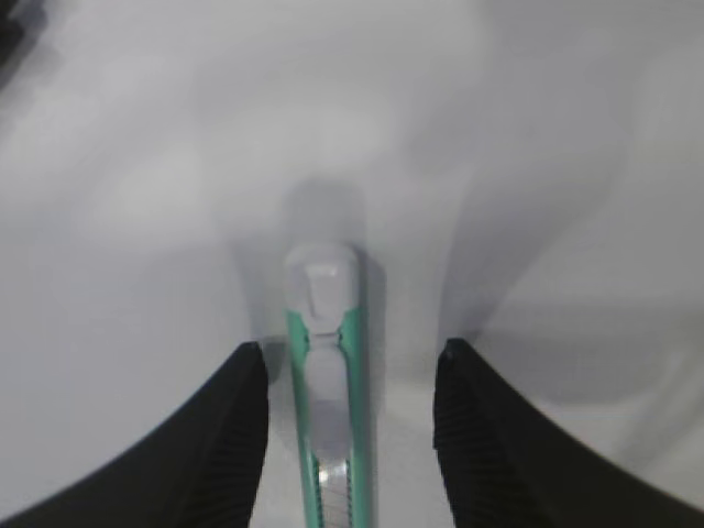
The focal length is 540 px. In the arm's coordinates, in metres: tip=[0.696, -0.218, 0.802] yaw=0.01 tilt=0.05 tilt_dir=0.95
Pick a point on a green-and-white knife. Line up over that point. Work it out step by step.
Green-and-white knife: pixel (327, 375)
Spot straight below the gripper: (348, 356)
Error right in the picture ≈ -0.005 m
Error up in the picture ≈ 0.001 m
Picture right, in the arm's axes = (cos(yaw), sin(yaw)) = (cos(0.01), sin(0.01)) = (1.000, 0.010)
Picture up, in the arm's axes = (-sin(yaw), cos(yaw)) = (-0.010, 1.000)
Move = error right × picture right + error up × picture up = -0.005 × (1.000, 0.010) + 0.001 × (-0.010, 1.000) = (-0.005, 0.001) m
New position = tip + move = (0.696, -0.218) + (-0.005, 0.001) = (0.691, -0.217) m
Length of the move = √((-0.005)² + 0.001²) = 0.005 m
Lined up already (within 0.02 m)? 0.005 < 0.02, so yes
